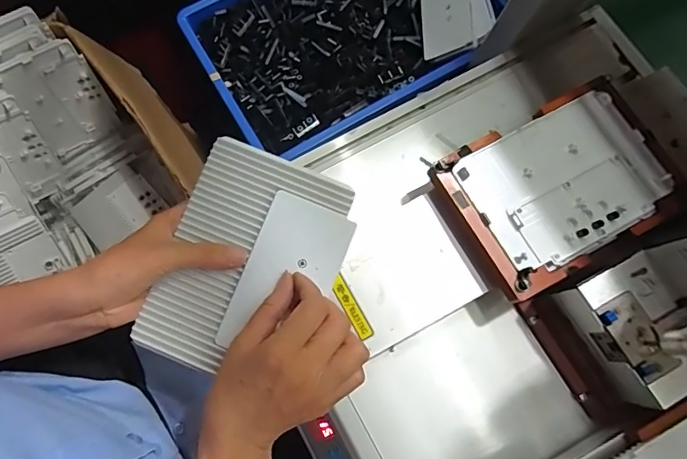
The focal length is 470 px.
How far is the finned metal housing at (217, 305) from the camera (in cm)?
38.5
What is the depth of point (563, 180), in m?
0.47
